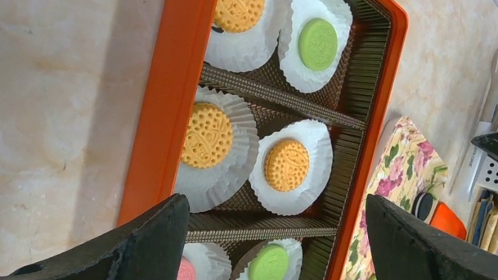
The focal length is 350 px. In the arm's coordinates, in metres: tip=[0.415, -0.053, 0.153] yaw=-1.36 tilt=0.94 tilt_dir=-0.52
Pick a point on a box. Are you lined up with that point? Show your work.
Box: at (169, 99)
Going straight down, the gripper lands at: (147, 152)
Error right in the picture ~ -0.002 m
Error up in the picture ~ 0.039 m
Picture right, in the arm's axes = (cos(yaw), sin(yaw)) = (cos(-1.36), sin(-1.36)) = (0.209, -0.978)
Picture up, in the arm's axes = (-sin(yaw), cos(yaw)) = (0.978, 0.209)
Move = error right * picture right + error up * picture up = -0.002 * (0.209, -0.978) + 0.039 * (0.978, 0.209) = (0.038, 0.010) m
New position = tip + move = (0.415, -0.053) + (0.038, 0.010) = (0.453, -0.043) m
Distance to move = sqrt(0.038**2 + 0.010**2) = 0.039 m
Lined up (within 0.02 m)? 0.039 >= 0.02, so no
